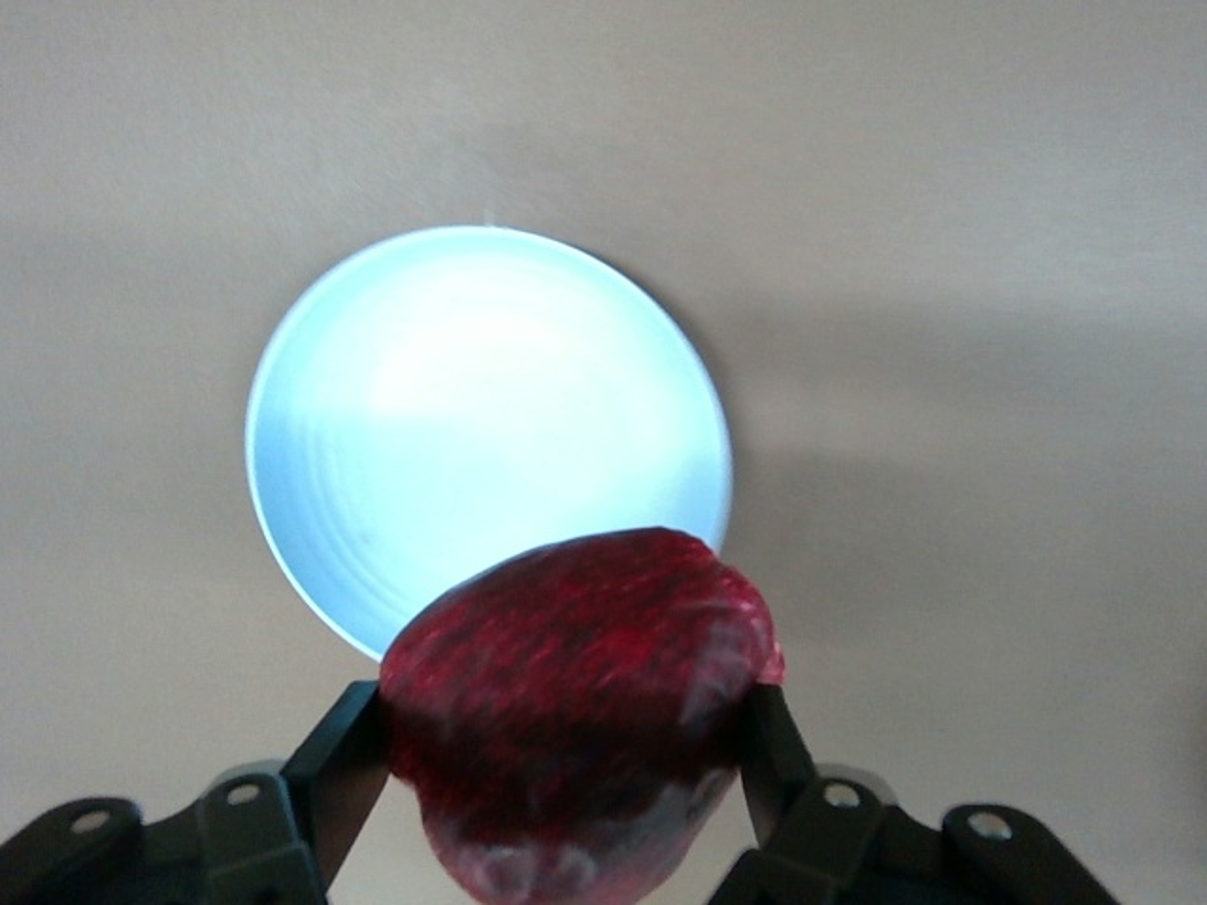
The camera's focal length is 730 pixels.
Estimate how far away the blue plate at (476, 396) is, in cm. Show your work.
True size ≈ 18.7 cm
Opposite edges: (252, 493), (691, 348)
Size in pixels = sqrt((691 - 252)^2 + (493 - 348)^2) = 462 px
Depth = focal length * true size / size in pixels = 730 * 18.7 / 462 = 29.5 cm
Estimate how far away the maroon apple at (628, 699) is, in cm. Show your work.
True size ≈ 7.5 cm
Opposite edges: (421, 809), (771, 624)
Size in pixels = sqrt((771 - 421)^2 + (809 - 624)^2) = 396 px
Depth = focal length * true size / size in pixels = 730 * 7.5 / 396 = 13.8 cm
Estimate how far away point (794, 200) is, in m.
0.285
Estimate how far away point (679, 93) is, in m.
0.277
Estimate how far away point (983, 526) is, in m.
0.316
